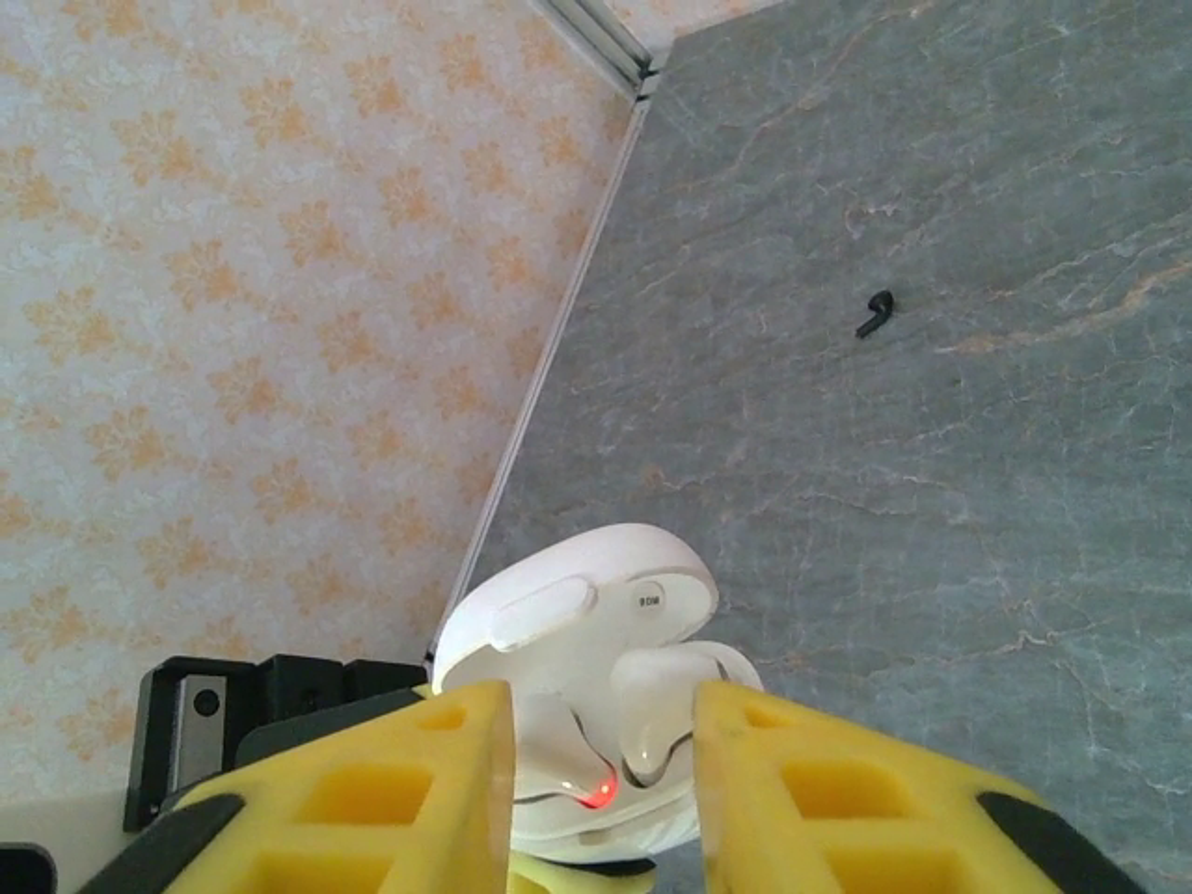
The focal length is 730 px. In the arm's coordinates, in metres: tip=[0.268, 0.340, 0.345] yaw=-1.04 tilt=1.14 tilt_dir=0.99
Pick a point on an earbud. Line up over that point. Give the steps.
Earbud: at (555, 758)
Going straight down, the gripper lands at: (657, 722)
Gap right in the picture: about -0.013 m
Gap up in the picture: about -0.004 m
Picture right, in the arm's axes = (cos(yaw), sin(yaw)) = (cos(-1.04), sin(-1.04)) = (0.506, -0.862)
Picture up, in the arm's axes = (-sin(yaw), cos(yaw)) = (0.862, 0.506)
Move = gap right * picture right + gap up * picture up = -0.013 * (0.506, -0.862) + (-0.004) * (0.862, 0.506) = (-0.010, 0.009) m
Goal = tip + move = (0.268, 0.340) + (-0.010, 0.009) = (0.258, 0.349) m
Distance to move = sqrt((-0.010)^2 + 0.009^2) = 0.013 m
Lined up to begin with (within 0.02 m)? 0.013 < 0.02, so yes
